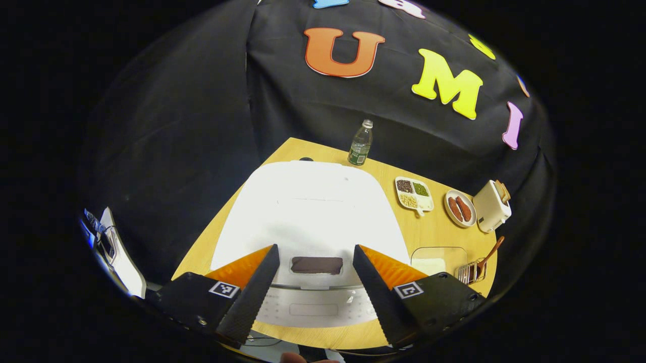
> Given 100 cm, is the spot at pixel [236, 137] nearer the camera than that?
yes
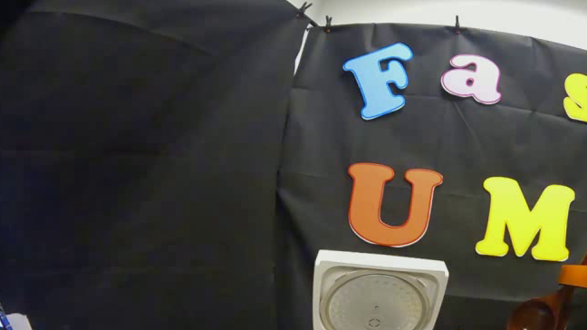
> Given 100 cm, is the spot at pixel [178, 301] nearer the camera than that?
yes
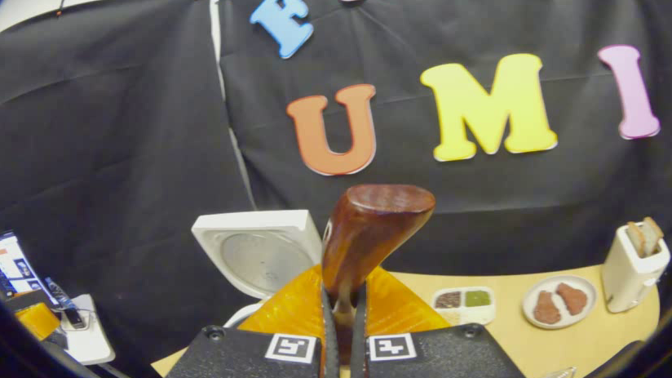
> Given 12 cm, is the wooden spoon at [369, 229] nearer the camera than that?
yes
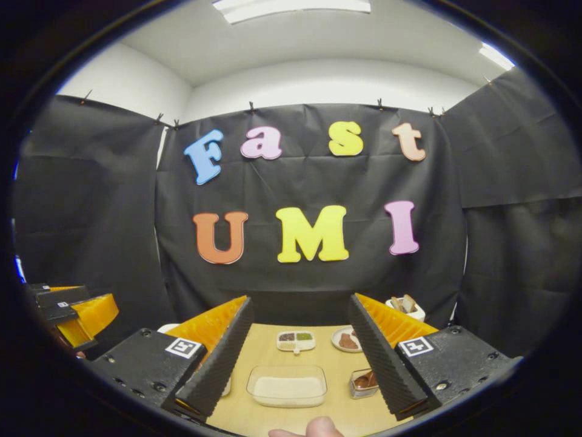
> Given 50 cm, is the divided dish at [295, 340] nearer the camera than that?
no
